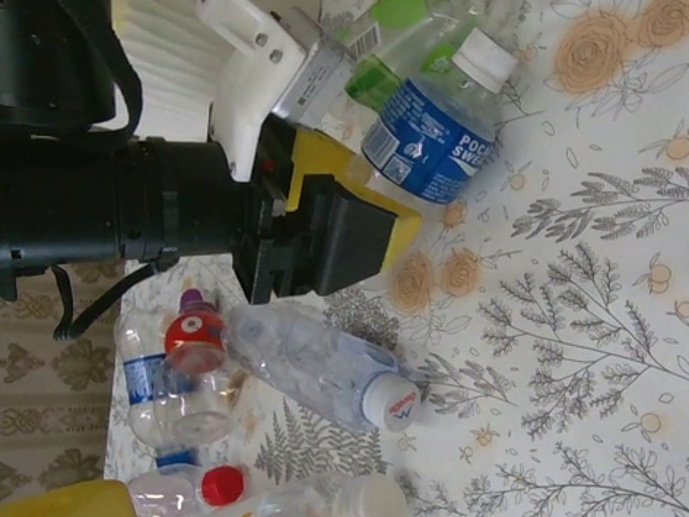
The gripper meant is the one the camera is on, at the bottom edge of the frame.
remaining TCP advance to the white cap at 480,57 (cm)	27
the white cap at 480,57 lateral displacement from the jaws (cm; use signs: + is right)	4
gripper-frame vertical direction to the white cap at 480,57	up
